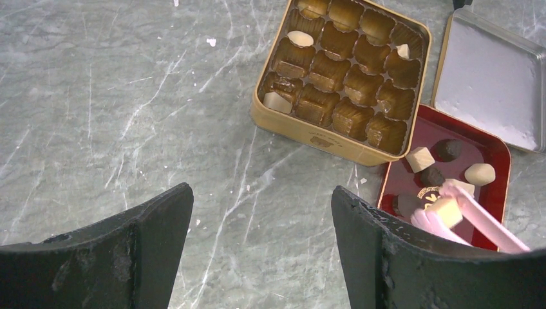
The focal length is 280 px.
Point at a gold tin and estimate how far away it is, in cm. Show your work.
Position in the image: (302, 125)
Opposite edges: (271, 48), (419, 102)
Span in the image = sqrt((419 - 271)^2 + (102 - 48)^2) = 158 px
True span: about 18.1 cm
Depth = focal length * true span / span in the image = 280 * 18.1 / 158 = 32.1 cm
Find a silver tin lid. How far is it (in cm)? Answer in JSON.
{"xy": [489, 84], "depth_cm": 41.5}
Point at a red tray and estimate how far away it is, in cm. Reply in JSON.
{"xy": [496, 145], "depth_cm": 37.9}
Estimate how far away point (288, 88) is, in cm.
31.9
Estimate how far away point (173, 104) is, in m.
0.33
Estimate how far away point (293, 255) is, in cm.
31.7
